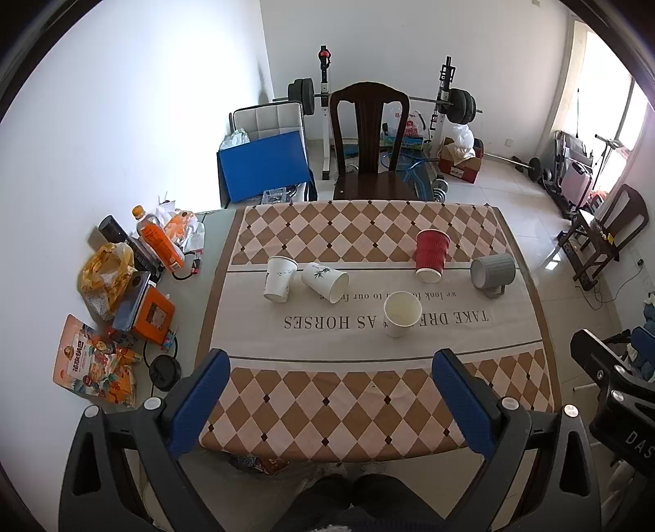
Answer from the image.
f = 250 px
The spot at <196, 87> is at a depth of 73.5 cm.
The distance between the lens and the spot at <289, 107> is 111.6 cm.
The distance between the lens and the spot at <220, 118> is 102.2 cm.
